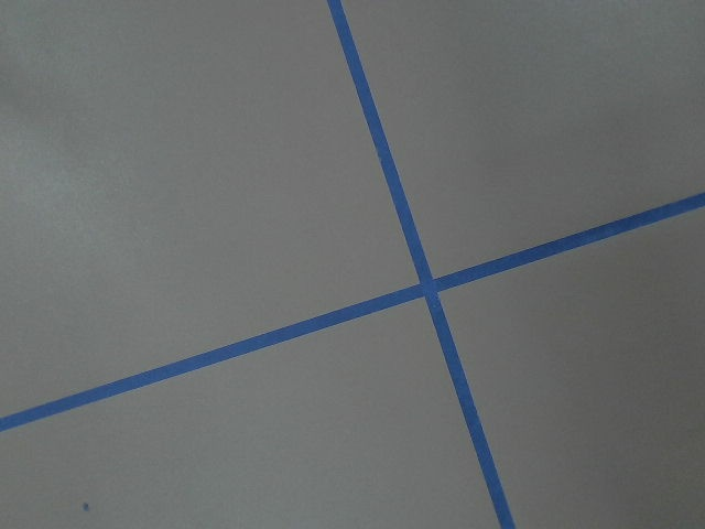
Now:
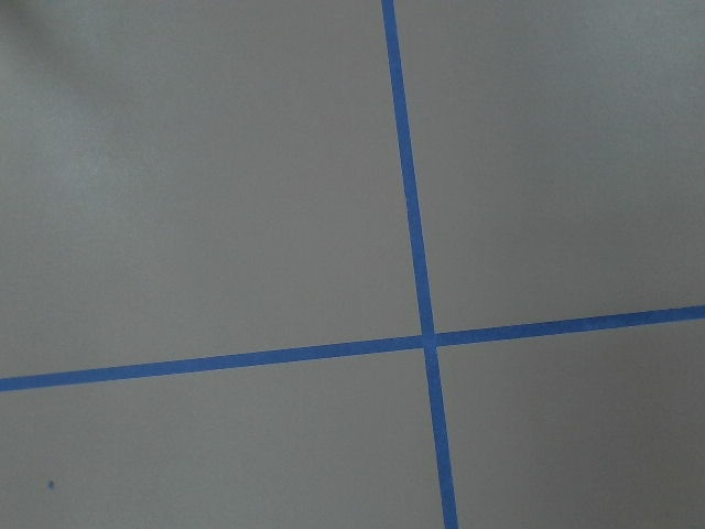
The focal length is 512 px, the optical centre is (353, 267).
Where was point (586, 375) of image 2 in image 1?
[594, 289]
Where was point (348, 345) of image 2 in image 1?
[349, 309]
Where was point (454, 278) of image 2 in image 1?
[442, 219]
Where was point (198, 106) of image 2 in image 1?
[145, 98]
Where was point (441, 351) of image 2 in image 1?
[442, 295]
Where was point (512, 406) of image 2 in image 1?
[525, 335]
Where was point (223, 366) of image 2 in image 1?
[228, 356]
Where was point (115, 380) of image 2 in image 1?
[125, 392]
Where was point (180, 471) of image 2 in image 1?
[209, 466]
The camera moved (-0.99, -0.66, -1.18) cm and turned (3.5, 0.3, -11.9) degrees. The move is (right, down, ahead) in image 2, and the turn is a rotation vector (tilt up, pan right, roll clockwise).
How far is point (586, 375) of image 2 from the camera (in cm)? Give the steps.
Same point in image 1: (594, 289)
Lens distortion: small
With the camera's turn undone = (594, 289) rotated by (-3.5, -0.3, 11.9) degrees = (580, 369)
Parallax in x = 580 - 586 = -6 px, too small to triangulate
Estimated depth ≈ 37.9 cm
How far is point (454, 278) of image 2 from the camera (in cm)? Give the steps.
Same point in image 1: (442, 219)
Lens distortion: small
With the camera's turn undone = (442, 219) rotated by (-3.5, -0.3, 11.9) degrees = (444, 269)
Parallax in x = 444 - 454 = -10 px
Pixels from centre = 444 - 353 = 91 px
Depth = (focal length × move right - pixels from centre × move ahead) / parallax = (512 × (-0.99) - 91 × (-1.18)) / (-10) = (-506.88 - (-107.38)) / (-10) = -399.5 / (-10) = 40.0 cm
